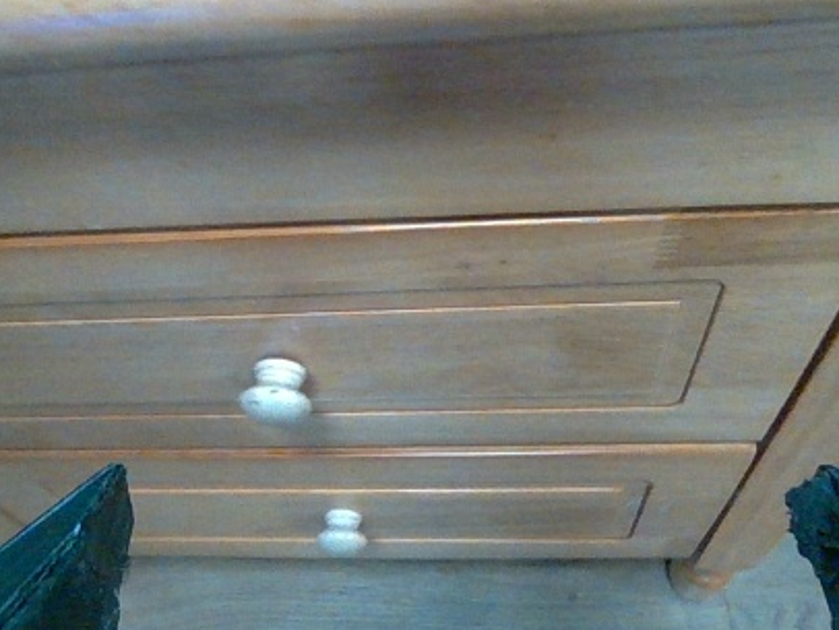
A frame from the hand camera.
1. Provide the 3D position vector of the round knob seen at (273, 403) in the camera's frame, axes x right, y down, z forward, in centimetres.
(-3.6, 3.4, 27.3)
